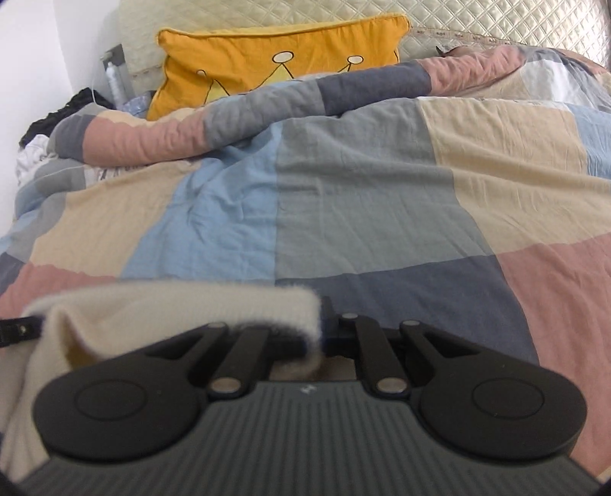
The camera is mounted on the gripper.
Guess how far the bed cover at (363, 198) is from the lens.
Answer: 23.8 cm
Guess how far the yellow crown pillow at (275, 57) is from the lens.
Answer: 54.4 cm
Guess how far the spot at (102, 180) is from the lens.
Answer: 36.2 cm
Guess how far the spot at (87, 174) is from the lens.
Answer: 36.5 cm
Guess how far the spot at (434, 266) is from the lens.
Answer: 18.3 cm
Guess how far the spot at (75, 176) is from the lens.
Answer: 36.1 cm
